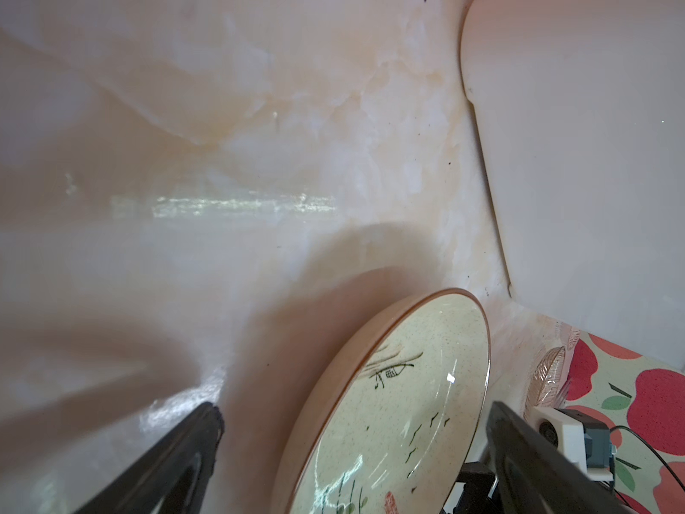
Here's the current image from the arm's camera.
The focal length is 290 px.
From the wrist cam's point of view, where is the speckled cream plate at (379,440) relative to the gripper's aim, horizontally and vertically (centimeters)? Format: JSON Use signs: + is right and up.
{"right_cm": 1.9, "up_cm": -9.5}
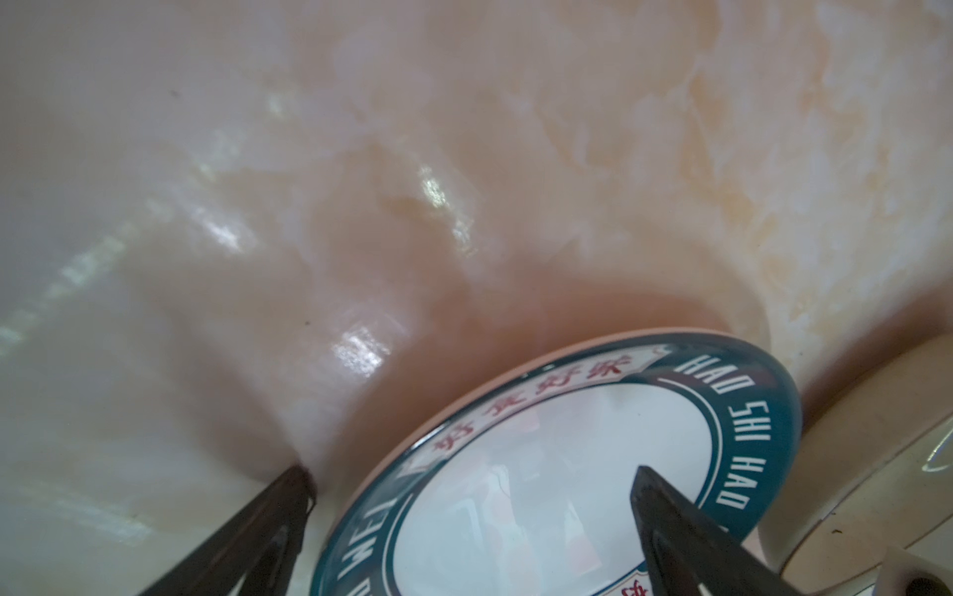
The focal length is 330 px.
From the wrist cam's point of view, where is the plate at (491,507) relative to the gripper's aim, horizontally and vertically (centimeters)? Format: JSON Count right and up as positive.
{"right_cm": 0.9, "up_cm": -3.5}
